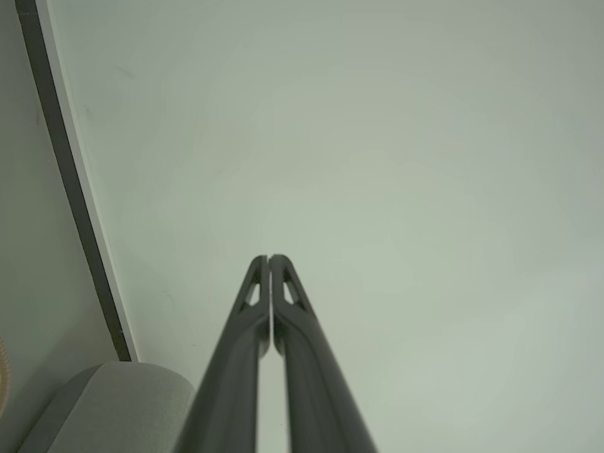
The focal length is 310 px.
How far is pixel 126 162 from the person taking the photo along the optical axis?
0.666m

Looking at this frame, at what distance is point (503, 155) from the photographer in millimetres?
730

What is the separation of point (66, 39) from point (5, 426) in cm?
77.1

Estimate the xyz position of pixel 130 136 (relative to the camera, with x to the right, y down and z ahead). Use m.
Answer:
(-0.379, -0.202, 0.643)

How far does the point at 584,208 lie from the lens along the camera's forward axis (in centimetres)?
80.1

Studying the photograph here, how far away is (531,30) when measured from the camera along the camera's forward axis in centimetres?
62.5

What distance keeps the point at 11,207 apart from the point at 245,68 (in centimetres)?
53.4

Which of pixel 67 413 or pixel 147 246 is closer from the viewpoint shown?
pixel 67 413

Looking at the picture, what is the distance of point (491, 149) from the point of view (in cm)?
72.3

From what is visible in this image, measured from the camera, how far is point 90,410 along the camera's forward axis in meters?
0.545

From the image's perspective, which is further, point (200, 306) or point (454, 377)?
point (454, 377)

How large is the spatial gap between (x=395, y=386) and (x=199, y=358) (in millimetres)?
670

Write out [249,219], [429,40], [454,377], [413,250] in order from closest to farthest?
[429,40], [249,219], [413,250], [454,377]

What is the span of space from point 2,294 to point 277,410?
35.41 inches

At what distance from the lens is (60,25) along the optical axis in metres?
0.542

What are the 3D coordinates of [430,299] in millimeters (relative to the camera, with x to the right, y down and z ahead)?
(357, 205, 899)

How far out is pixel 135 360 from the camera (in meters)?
0.927

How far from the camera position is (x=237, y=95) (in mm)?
631

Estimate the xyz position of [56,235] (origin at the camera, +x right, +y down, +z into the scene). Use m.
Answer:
(-0.575, 0.020, 0.647)

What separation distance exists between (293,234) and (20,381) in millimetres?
674

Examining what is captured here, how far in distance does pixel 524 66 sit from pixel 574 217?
40.4 cm

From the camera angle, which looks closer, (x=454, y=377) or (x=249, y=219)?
(x=249, y=219)

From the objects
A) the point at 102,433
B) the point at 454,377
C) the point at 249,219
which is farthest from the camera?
the point at 454,377
